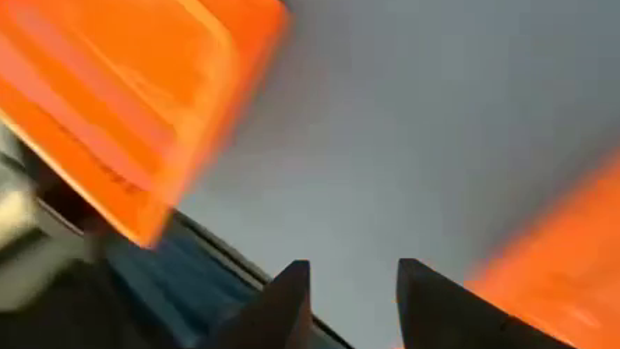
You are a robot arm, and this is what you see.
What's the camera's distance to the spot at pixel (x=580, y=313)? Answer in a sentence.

In camera coordinates, the spot at pixel (x=580, y=313) has a depth of 0.160 meters.

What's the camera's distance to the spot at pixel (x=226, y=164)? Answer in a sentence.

In camera coordinates, the spot at pixel (x=226, y=164) has a depth of 0.217 meters.

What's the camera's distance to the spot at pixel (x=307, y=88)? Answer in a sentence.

In camera coordinates, the spot at pixel (x=307, y=88) has a depth of 0.175 meters.

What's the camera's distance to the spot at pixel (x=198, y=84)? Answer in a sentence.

In camera coordinates, the spot at pixel (x=198, y=84) has a depth of 0.200 meters.

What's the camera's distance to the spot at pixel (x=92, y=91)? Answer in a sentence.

In camera coordinates, the spot at pixel (x=92, y=91) has a depth of 0.210 meters.

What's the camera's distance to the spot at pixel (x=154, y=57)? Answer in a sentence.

In camera coordinates, the spot at pixel (x=154, y=57) has a depth of 0.206 meters.

